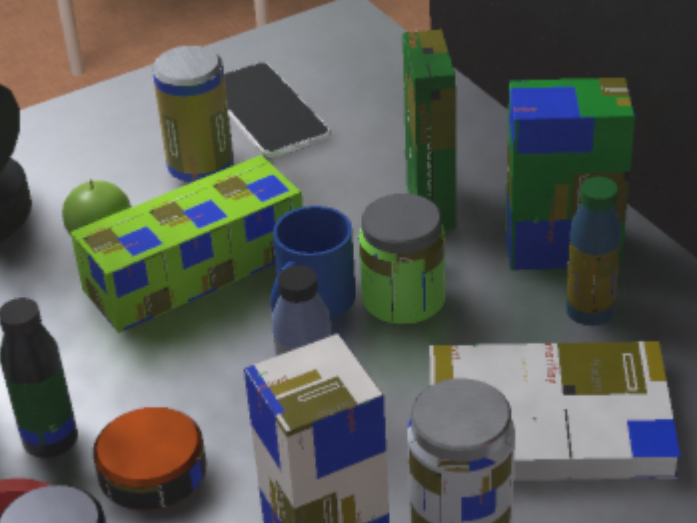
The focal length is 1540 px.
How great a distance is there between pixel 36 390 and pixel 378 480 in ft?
1.008

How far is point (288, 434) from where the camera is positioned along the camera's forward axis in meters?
0.978

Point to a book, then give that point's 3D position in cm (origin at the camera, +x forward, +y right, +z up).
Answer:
(576, 406), at (123.0, 18.3, -11.6)

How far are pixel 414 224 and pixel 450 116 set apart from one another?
0.120 meters

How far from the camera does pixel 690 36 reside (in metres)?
1.461

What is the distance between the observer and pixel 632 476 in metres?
1.200

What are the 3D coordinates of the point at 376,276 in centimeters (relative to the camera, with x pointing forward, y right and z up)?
(131.9, 2.4, -1.3)

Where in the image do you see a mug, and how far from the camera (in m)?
(312, 238), 1.384 m

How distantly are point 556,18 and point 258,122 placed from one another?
1.124 ft

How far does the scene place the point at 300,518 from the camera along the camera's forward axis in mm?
1031

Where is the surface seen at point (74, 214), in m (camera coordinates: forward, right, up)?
(1.417, -0.247, 0.042)

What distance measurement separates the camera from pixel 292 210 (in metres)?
1.360

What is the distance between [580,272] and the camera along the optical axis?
1.305 m

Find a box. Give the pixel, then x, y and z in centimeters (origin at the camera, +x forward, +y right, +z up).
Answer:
(430,120), at (136.7, 7.3, 12.5)

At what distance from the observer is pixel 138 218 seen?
137.3 cm

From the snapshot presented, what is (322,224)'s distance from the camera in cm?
137.3
